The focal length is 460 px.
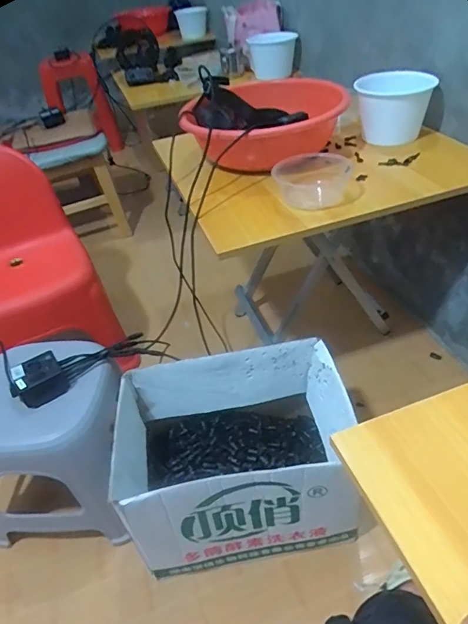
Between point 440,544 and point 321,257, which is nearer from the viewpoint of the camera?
point 440,544

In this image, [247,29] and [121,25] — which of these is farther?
[121,25]

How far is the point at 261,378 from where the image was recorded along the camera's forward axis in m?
0.916

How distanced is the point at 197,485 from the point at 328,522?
0.261 metres

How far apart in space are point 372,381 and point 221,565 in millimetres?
600

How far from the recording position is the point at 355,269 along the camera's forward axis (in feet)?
4.939

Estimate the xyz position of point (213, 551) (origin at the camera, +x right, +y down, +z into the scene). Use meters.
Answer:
(-0.037, 0.422, 0.801)

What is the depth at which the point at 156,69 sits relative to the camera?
171.3cm

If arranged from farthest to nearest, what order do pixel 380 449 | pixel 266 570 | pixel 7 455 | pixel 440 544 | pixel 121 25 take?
pixel 121 25 → pixel 266 570 → pixel 7 455 → pixel 380 449 → pixel 440 544

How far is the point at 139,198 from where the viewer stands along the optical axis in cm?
216.4

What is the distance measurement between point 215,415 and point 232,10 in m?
1.399

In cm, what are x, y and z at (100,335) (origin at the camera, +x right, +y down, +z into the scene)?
(-35.0, 6.3, 119.8)

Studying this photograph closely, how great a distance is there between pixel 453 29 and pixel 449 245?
45.5 cm

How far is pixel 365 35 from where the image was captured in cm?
112.4

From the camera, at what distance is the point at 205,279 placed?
1.292m

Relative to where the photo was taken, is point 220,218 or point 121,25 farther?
point 121,25

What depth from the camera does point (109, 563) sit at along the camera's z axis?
881mm

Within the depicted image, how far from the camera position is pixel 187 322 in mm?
1401

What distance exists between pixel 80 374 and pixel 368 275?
3.210 feet

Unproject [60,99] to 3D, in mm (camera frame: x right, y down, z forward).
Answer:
(-853, -1048, 2245)

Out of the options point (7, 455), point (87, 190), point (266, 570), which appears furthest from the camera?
point (87, 190)

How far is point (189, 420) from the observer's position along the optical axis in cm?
94.7

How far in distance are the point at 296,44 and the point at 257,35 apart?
13.2 centimetres
